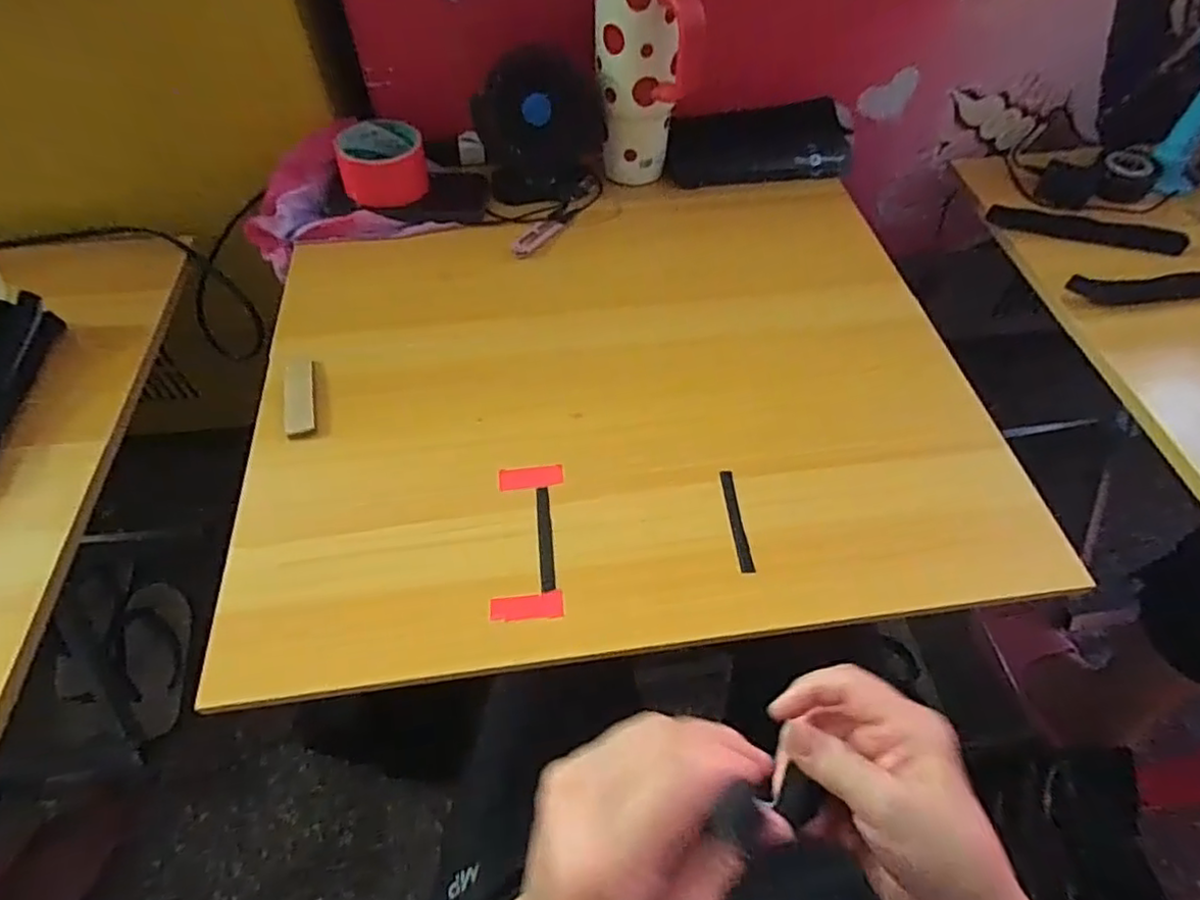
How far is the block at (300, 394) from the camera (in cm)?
53.5
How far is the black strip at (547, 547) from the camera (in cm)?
46.4
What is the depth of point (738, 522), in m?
0.472
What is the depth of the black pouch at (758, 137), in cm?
71.3
